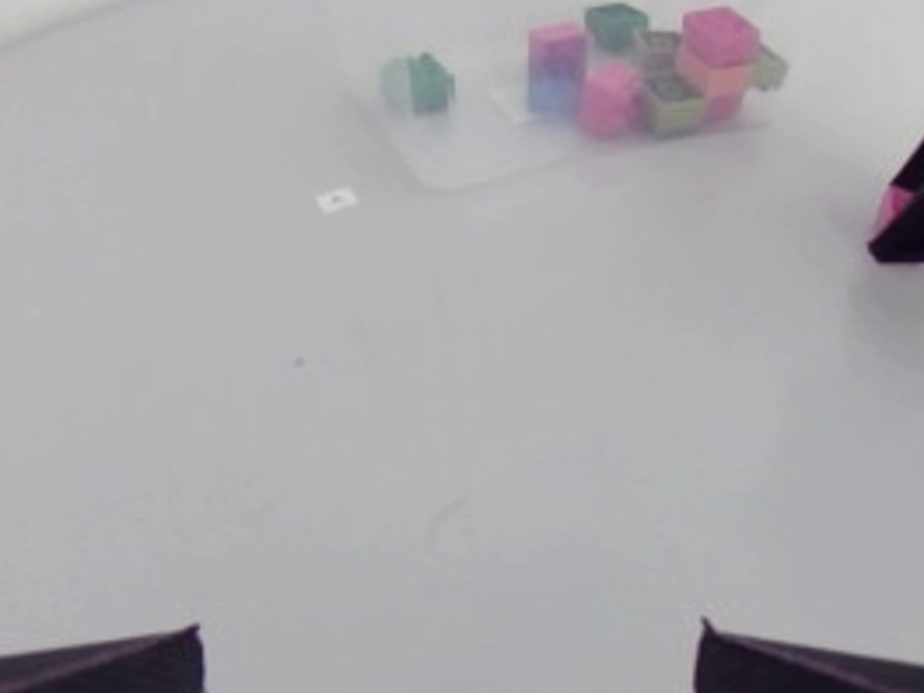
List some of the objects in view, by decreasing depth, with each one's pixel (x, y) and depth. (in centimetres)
green cube: [670, 106]; 38.6 cm
blue cube: [547, 96]; 35.2 cm
green cube: [656, 50]; 34.3 cm
green cube: [617, 29]; 32.4 cm
green cube: [421, 85]; 32.3 cm

